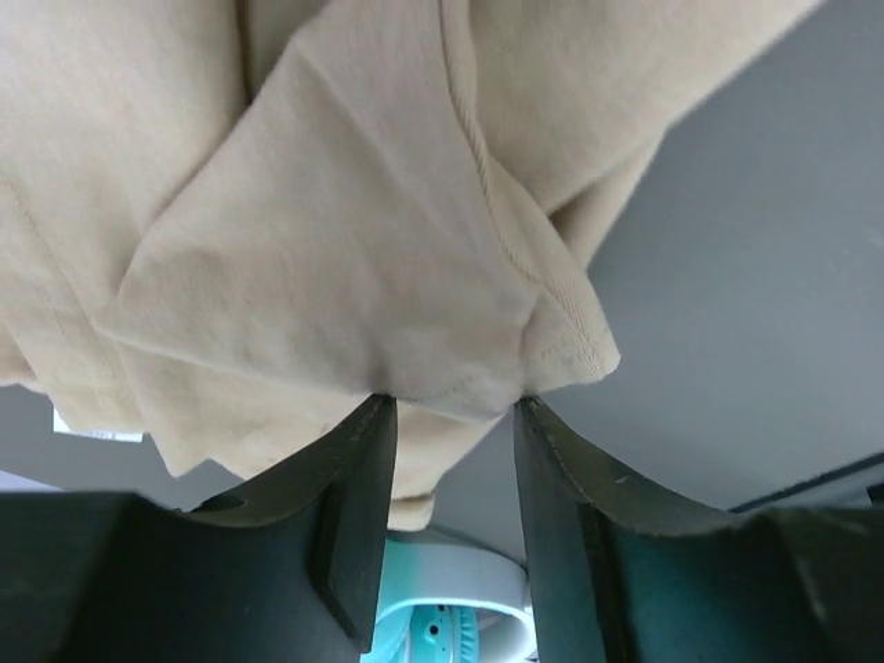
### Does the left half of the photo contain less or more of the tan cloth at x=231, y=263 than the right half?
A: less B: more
B

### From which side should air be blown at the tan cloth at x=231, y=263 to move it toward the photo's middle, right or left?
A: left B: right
A

